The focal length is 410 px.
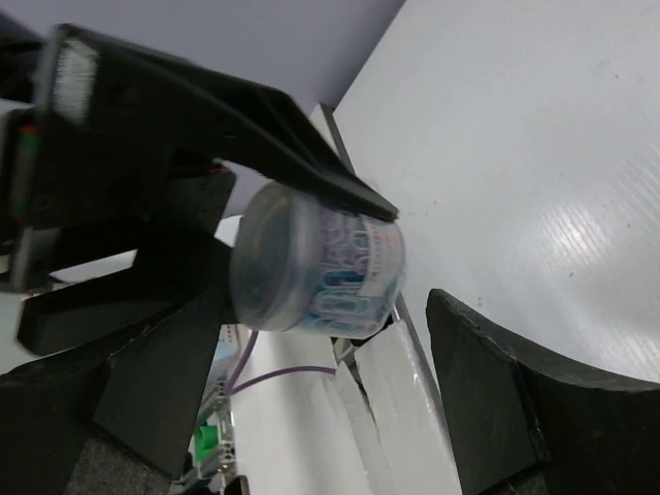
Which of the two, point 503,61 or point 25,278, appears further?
point 503,61

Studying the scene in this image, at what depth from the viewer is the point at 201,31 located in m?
0.536

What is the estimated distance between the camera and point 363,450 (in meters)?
0.476

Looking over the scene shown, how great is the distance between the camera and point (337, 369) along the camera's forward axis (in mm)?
514

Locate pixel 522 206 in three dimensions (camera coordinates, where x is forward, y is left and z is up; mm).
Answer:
(341, -156, 33)

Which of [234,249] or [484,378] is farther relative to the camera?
[234,249]

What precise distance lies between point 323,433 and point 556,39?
1.713 ft

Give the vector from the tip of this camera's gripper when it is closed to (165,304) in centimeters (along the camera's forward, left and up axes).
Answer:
(0.9, 6.3, -0.5)

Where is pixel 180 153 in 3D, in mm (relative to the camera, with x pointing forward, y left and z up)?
(169, 66, 39)

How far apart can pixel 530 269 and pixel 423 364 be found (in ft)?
0.488

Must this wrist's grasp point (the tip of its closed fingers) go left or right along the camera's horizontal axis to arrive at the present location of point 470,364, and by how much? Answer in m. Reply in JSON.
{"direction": "right", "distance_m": 0.038}

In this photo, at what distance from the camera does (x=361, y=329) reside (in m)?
0.162

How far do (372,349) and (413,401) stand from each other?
0.080 m

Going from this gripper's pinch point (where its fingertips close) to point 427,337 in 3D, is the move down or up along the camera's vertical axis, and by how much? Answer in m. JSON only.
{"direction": "down", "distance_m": 0.075}

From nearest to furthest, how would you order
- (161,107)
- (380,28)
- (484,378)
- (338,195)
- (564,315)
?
(484,378)
(161,107)
(338,195)
(564,315)
(380,28)

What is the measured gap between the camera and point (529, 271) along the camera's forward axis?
328 millimetres

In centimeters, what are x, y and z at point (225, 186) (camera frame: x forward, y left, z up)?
(19.9, 5.6, 2.9)

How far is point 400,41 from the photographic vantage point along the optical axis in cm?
51.2

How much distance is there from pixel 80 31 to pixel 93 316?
0.092 meters

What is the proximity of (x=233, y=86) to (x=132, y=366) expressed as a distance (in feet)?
0.365

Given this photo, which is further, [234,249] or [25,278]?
[234,249]

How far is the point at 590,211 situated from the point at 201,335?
0.944ft

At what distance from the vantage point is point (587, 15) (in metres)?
0.314

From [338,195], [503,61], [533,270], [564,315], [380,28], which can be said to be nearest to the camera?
[338,195]

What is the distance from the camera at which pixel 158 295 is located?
0.526 ft

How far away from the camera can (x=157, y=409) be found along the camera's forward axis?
96 millimetres

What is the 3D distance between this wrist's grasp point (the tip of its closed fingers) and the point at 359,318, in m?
0.019
